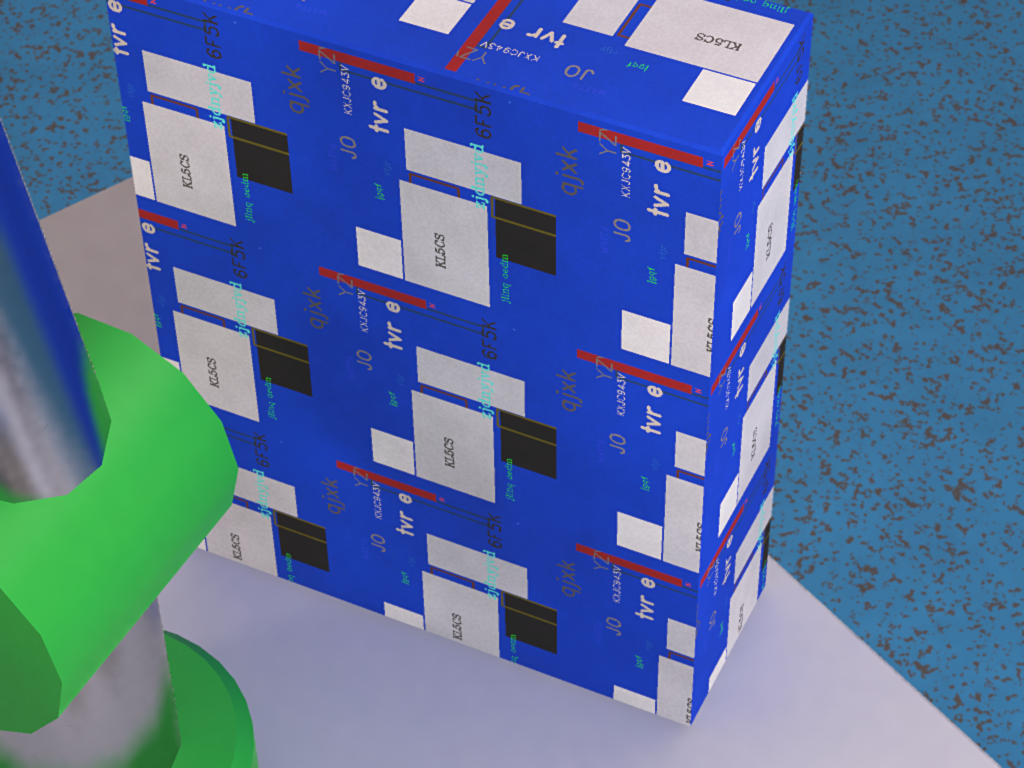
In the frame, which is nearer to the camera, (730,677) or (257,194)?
(257,194)

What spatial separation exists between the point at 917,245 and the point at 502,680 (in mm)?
1123

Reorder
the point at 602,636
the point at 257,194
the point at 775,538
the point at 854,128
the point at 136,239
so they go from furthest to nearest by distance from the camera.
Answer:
the point at 854,128 → the point at 775,538 → the point at 136,239 → the point at 602,636 → the point at 257,194

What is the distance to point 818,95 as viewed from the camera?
1912mm

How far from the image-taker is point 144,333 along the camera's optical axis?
2.700ft

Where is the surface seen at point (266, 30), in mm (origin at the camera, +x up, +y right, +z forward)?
(82, -57, 603)

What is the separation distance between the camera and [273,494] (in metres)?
0.72

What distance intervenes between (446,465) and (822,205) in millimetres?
1178

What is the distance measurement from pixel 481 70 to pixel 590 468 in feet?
0.39

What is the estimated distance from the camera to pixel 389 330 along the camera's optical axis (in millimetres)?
655

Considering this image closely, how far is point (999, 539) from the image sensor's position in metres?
1.61

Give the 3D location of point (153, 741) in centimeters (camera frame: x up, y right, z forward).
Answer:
(-8.8, -8.8, 64.5)

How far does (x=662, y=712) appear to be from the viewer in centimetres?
71.1

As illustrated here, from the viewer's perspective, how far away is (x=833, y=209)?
1.82 meters

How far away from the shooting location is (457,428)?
0.67 meters

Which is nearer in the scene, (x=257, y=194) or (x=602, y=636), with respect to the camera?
(x=257, y=194)

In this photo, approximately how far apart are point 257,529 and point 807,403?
3.241ft
